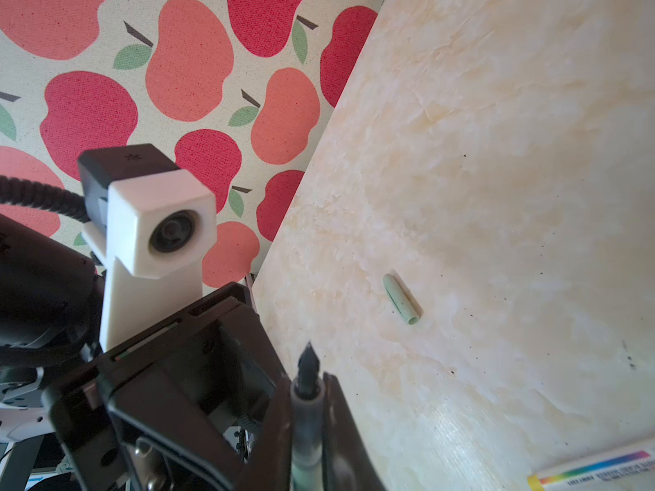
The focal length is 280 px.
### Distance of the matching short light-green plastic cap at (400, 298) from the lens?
Around 298 millimetres.

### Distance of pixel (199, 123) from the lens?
Around 518 millimetres.

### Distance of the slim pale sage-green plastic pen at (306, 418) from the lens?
Around 80 millimetres.

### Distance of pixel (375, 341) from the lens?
Around 324 millimetres.

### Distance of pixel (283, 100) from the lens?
Around 564 millimetres.

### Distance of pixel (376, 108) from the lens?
Around 437 millimetres.

